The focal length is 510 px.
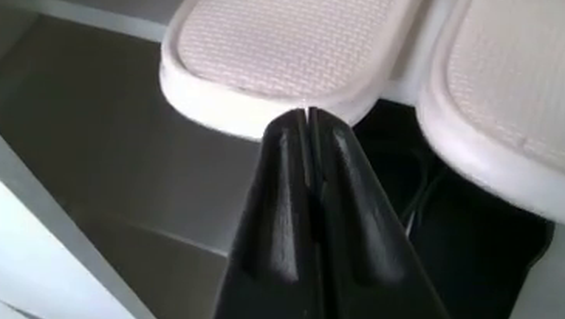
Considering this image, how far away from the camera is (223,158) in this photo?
0.42 m

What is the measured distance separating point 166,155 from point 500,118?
0.33 meters

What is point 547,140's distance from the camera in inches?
5.54

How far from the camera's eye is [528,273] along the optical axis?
0.37 metres

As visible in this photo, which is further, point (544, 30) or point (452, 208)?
point (452, 208)

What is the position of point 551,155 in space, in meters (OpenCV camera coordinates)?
(0.073, -0.001, 0.138)

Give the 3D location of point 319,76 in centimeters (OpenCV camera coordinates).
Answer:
(1.1, -2.5, 15.4)

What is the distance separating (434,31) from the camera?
17.2 centimetres

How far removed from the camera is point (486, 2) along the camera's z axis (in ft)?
0.56

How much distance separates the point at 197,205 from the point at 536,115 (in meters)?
0.30

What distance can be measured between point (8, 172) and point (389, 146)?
276 millimetres

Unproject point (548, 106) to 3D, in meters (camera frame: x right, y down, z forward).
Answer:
(0.076, -0.015, 0.146)

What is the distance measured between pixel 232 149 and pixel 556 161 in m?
0.31

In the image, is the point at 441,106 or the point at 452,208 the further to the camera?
the point at 452,208

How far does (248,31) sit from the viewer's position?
0.17 metres

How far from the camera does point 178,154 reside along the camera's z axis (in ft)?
1.41

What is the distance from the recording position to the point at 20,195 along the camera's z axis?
204mm

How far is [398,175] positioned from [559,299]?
0.14m

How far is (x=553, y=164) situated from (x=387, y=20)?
0.07 m

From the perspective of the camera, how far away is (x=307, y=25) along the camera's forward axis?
16.6 cm
